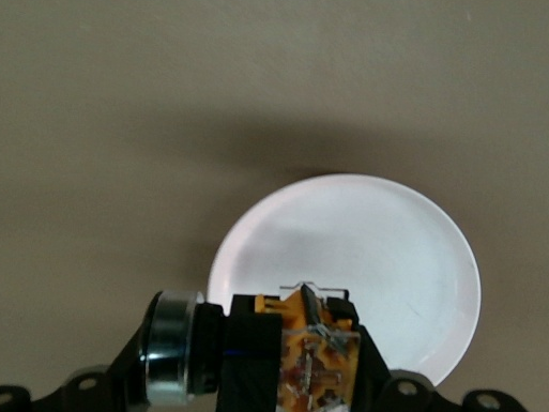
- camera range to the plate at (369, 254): 28.7 centimetres
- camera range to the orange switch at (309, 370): 12.7 centimetres
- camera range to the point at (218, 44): 25.9 centimetres
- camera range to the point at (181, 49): 26.1 centimetres
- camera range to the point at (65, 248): 30.5 centimetres
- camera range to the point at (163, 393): 12.5 centimetres
